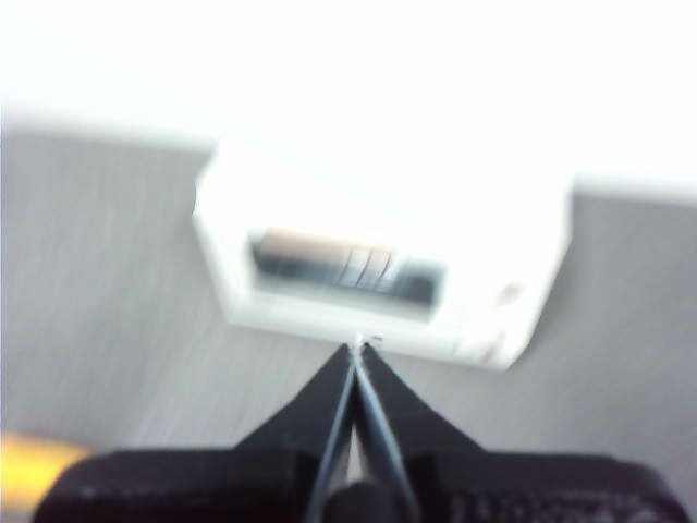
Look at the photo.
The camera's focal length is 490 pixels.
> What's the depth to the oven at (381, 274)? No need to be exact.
roughly 0.52 m
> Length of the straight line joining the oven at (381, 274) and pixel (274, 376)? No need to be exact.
roughly 0.19 m
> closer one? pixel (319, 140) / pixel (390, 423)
pixel (390, 423)
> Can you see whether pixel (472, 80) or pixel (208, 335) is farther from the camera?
pixel (472, 80)
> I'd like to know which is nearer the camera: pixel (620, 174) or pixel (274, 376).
pixel (274, 376)
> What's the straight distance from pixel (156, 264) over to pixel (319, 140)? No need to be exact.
roughly 0.32 m
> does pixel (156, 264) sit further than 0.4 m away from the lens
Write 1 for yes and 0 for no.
1
